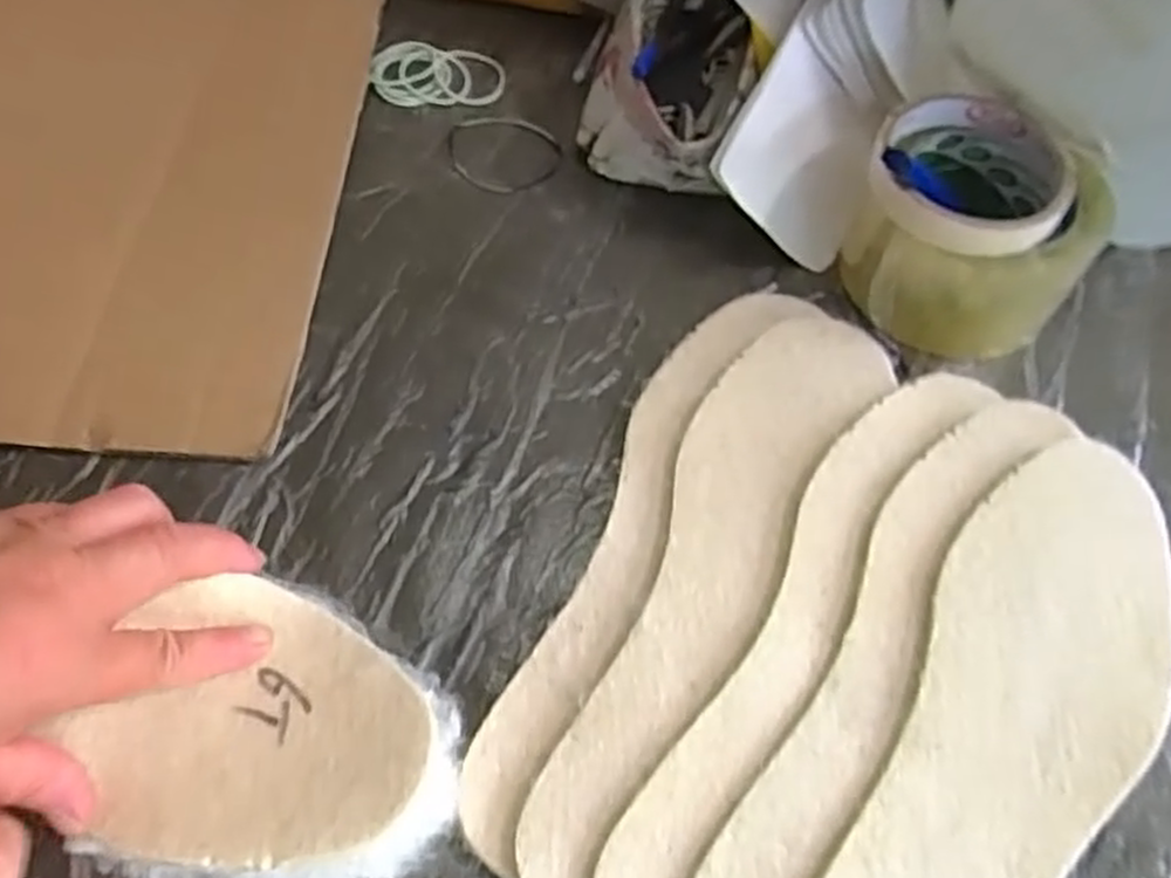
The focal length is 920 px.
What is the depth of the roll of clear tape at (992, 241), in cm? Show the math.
Edges: (1031, 119), (894, 339)
Real size ≈ 12.2 cm
Apparent size = √((1031 − 894)² + (339 − 119)²) = 259 px
Depth = focal length × real size / apparent size = 920 × 12.2 / 259 = 43.3 cm
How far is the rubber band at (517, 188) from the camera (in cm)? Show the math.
Edges: (448, 155), (562, 155)
Real size ≈ 6.3 cm
Apparent size = 562 − 448 = 114 px
Depth = focal length × real size / apparent size = 920 × 6.3 / 114 = 50.8 cm
